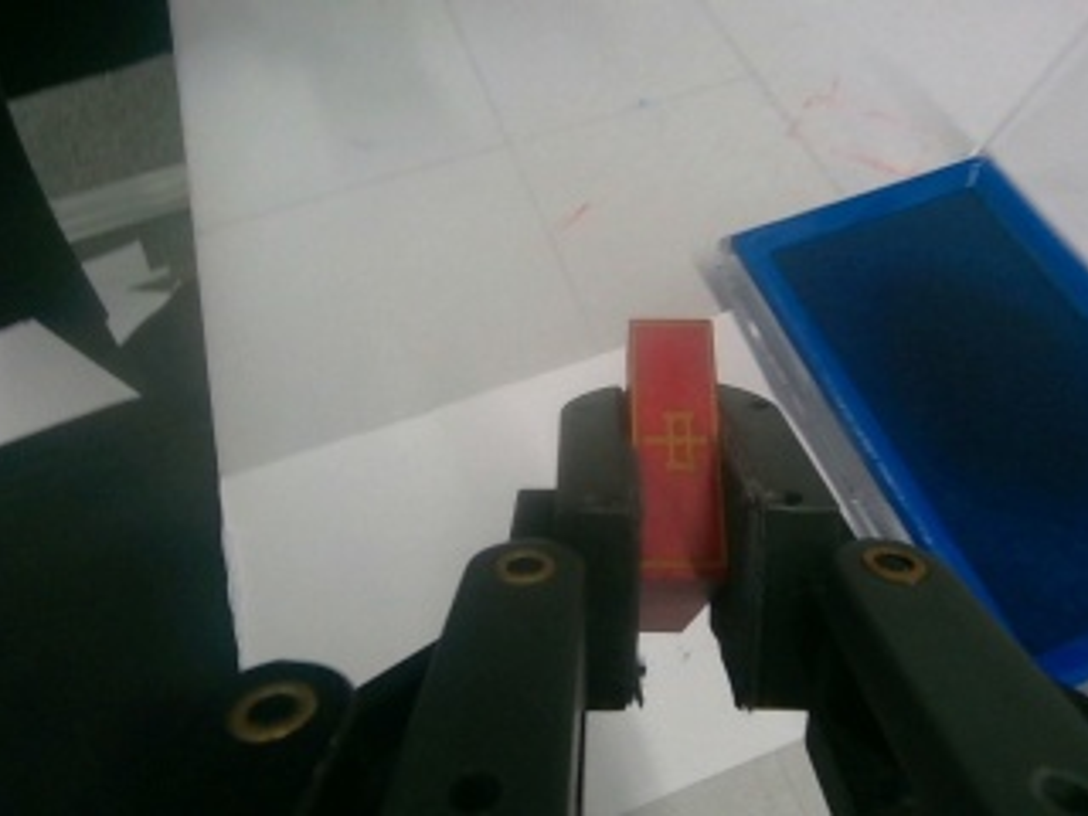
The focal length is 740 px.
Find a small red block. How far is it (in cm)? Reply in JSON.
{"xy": [678, 447], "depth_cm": 9.1}
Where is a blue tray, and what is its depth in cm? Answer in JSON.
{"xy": [1035, 423], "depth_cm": 17.5}
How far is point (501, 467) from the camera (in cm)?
19.3
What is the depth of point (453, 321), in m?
0.217
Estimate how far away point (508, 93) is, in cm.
26.3
